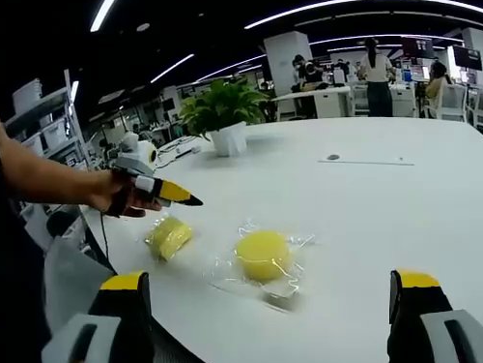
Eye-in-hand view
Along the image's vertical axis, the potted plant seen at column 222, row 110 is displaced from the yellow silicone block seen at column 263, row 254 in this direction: up.
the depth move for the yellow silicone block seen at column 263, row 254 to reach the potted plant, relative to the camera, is farther
